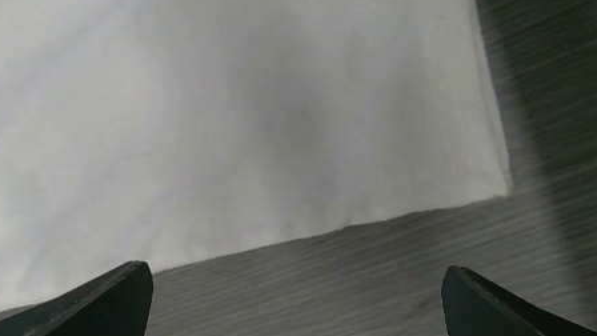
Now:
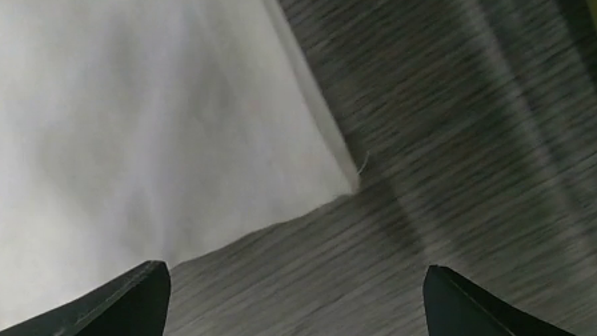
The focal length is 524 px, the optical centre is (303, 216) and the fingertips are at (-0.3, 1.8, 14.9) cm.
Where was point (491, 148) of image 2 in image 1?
out of view
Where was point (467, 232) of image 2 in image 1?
[586, 249]
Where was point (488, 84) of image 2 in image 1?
out of view
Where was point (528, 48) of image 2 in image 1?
out of view
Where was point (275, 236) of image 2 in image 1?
[433, 219]
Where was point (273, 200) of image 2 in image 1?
[440, 190]
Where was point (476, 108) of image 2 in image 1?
out of view
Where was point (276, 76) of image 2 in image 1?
[466, 94]
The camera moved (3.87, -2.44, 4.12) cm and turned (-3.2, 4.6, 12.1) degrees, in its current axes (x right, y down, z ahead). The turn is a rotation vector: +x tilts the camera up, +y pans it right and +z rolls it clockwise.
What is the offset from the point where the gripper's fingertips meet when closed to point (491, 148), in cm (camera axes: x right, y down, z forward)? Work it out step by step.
In image 1: out of view, so can't triangulate
Estimated depth ~ 14.7 cm
Right of the camera = (x - centre x) * depth / focal length = (491 - 303) * 14.7 / 524 = 5.3 cm
Down from the camera = (y - centre y) * depth / focal length = (148 - 216) * 14.7 / 524 = -1.9 cm
From the fingertips = (right, down, depth) - fingertips = (5.3, -1.9, 14.7) - (-0.3, 1.8, 14.9) = (5.6, -3.7, -0.2) cm
If I closed now, would that point be between the fingertips? no
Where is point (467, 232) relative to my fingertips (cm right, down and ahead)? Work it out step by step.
In image 1: (586, 249)
Lens distortion: small
Corrected for the turn = (586, 249) rotated by (3.2, -4.6, -12.1) degrees = (532, 166)
Disparity in y = 166 - 232 = -66 px
Pixels from centre = 166 - 216 = -50 px
Depth = (focal length * move down - pixels from centre * move ahead) / disparity = (524 * (-2.44) - (-50) * 4.12) / (-66) = (-1278.56 - (-206)) / (-66) = -1072.56 / (-66) = 16.3 cm
Right of the camera = (x - centre x) * depth / focal length = (467 - 303) * 16.3 / 524 = 5.1 cm
Down from the camera = (y - centre y) * depth / focal length = (232 - 216) * 16.3 / 524 = 0.5 cm
From the fingertips = (right, down, depth) - fingertips = (5.1, 0.5, 16.3) - (-0.3, 1.8, 14.9) = (5.4, -1.3, 1.4) cm
If I closed now, would that point be between the fingertips? no
